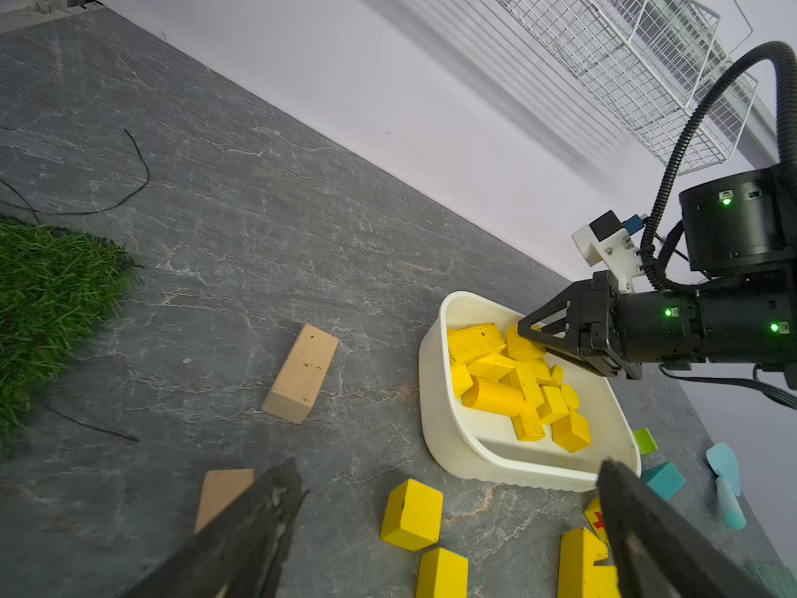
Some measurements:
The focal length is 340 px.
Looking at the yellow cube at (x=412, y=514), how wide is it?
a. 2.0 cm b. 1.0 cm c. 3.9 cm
c
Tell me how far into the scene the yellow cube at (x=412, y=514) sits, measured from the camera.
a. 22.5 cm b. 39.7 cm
a
